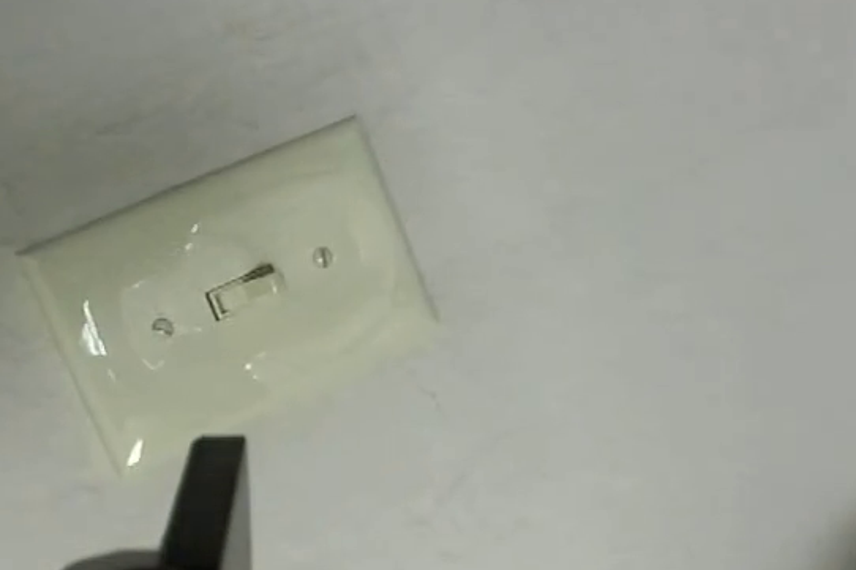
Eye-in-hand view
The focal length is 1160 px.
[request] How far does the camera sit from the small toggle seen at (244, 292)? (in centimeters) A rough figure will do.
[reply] approx. 39cm
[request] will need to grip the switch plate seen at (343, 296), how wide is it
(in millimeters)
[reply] approx. 83mm
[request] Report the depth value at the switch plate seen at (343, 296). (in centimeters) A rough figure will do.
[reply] approx. 40cm
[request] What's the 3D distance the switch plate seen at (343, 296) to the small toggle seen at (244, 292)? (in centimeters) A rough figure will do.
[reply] approx. 4cm
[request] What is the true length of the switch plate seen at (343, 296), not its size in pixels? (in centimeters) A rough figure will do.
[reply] approx. 12cm
